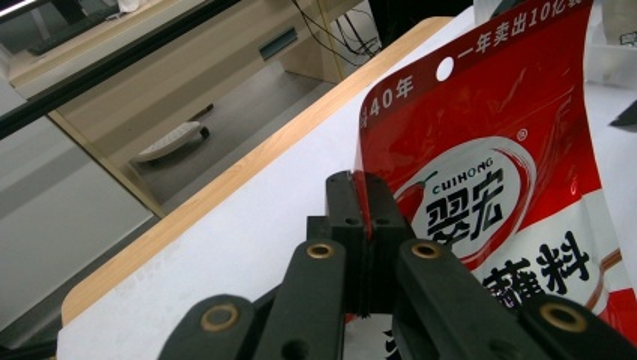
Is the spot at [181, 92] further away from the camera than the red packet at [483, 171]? Yes.
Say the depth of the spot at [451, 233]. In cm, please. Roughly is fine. 13 cm.
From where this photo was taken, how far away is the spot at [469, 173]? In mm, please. 124 mm.
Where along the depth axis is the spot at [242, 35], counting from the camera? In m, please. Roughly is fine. 1.40 m.
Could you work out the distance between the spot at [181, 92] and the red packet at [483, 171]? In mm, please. 1398 mm.
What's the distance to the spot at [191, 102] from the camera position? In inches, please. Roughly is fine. 54 in.
